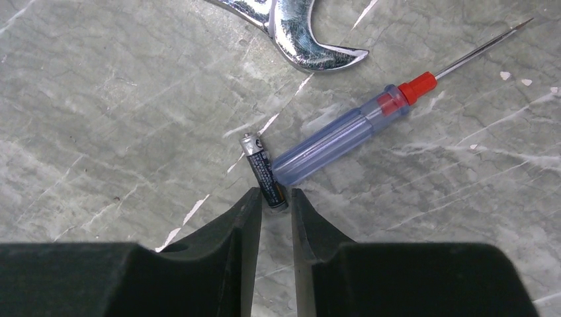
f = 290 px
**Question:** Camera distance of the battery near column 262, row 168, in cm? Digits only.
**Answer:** 14.4

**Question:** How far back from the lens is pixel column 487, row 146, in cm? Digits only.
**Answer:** 14.1

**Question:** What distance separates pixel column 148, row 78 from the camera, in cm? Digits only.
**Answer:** 14.4

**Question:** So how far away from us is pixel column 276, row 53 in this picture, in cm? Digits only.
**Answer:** 13.8

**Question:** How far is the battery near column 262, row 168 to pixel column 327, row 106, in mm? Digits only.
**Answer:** 45

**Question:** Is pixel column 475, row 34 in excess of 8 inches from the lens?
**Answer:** nope

